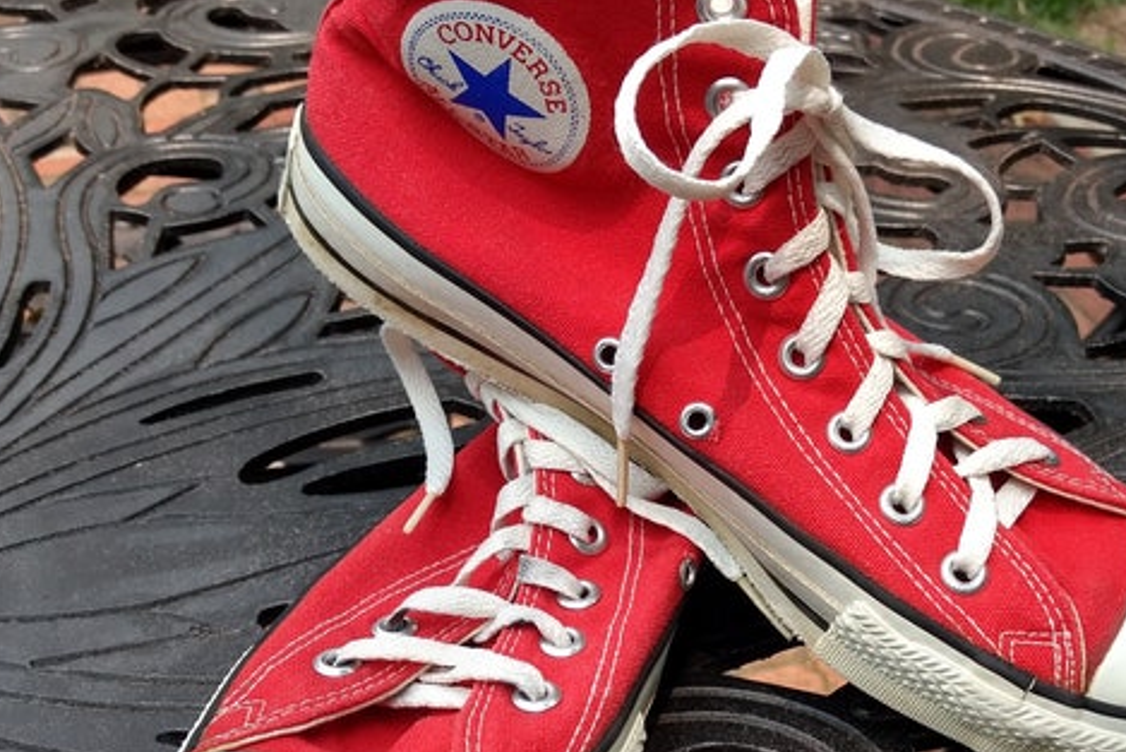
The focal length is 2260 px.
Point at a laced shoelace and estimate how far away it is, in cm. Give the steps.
Position in the image: (846, 215)
Opposite edges: (683, 32), (990, 551)
Apparent size = sqrt((990 - 683)^2 + (551 - 32)^2) = 603 px
Real size ≈ 15.7 cm
Depth = focal length * real size / apparent size = 2260 * 15.7 / 603 = 58.8 cm
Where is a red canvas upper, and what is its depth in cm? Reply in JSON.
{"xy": [488, 731], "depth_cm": 53.8}
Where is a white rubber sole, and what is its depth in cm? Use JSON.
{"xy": [769, 546], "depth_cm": 59.1}
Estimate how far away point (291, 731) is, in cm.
52.8
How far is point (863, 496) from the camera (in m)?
0.582
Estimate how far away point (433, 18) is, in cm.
57.2
